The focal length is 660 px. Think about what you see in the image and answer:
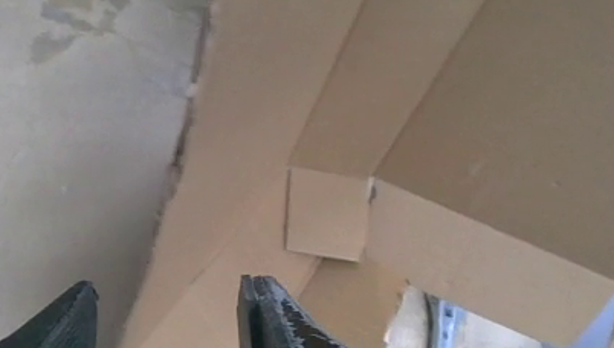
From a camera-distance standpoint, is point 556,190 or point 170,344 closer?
point 170,344

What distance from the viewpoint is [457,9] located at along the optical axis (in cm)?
35.7

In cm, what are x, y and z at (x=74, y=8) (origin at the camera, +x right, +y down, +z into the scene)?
(-12.7, -9.1, 34.4)

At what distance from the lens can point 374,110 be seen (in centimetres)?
40.8

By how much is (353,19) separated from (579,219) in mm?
200

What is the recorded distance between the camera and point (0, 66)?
296 mm

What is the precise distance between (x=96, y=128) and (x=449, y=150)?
217 mm

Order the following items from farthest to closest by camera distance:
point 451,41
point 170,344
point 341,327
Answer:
1. point 341,327
2. point 451,41
3. point 170,344

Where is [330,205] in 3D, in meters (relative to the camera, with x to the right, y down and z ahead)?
(0.014, 0.021, 0.438)

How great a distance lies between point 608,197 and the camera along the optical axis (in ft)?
1.373

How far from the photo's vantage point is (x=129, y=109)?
35.8 centimetres

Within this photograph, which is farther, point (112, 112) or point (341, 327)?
point (341, 327)

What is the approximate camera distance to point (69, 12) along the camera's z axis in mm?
340

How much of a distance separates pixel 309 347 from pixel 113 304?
23.5cm

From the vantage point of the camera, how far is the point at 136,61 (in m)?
0.373

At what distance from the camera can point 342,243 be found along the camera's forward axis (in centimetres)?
43.2

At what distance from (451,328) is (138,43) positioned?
0.360m

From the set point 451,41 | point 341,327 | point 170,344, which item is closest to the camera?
point 170,344

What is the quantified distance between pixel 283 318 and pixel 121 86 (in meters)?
0.273

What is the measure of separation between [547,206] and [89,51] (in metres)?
0.294

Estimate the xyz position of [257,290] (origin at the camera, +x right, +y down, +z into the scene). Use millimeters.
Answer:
(-10, 24, 133)

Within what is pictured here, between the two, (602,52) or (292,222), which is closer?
(602,52)

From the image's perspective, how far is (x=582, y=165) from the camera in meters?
0.409
